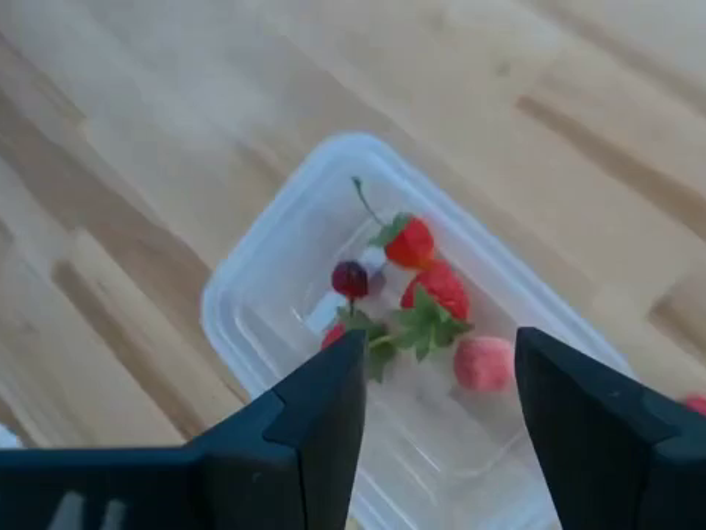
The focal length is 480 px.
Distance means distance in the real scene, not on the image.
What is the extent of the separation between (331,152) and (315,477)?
0.731 ft

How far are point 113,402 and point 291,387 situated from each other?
283 mm

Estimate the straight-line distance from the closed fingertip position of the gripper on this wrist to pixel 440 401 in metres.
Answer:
0.14

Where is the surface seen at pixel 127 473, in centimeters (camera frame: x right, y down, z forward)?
(-1.7, 1.5, 3.7)

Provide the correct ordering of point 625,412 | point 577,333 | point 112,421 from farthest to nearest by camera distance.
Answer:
point 112,421 > point 577,333 > point 625,412

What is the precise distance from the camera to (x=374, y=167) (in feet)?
0.85

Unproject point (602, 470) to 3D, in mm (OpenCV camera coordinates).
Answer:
(36, 30, 65)

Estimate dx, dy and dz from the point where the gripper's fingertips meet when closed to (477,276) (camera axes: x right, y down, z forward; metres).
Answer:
(0.041, -0.013, 0.128)

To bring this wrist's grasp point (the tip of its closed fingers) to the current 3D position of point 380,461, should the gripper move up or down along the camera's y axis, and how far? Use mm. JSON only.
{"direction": "down", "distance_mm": 83}

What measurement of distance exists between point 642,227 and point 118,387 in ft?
1.03

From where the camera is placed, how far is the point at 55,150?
35.0 centimetres

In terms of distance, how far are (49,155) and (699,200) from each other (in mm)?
398

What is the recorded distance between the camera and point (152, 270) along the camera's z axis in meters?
0.31

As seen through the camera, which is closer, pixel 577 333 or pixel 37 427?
pixel 577 333

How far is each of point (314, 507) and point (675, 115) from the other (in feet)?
0.77

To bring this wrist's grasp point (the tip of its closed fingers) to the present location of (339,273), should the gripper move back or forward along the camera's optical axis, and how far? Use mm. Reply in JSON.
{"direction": "forward", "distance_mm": 137}

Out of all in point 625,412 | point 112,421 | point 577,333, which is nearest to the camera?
point 625,412

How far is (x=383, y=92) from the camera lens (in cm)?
26.1

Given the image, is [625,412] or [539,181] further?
[539,181]

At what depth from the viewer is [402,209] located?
25.0cm

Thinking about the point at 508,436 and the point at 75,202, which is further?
the point at 75,202

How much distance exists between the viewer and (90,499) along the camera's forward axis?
38 millimetres

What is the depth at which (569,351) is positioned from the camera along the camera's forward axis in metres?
0.09

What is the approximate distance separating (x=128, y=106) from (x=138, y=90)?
0.01 meters

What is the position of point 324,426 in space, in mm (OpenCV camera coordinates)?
(-4, 23, 70)

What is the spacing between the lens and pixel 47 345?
0.34 meters

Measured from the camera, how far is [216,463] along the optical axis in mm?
40
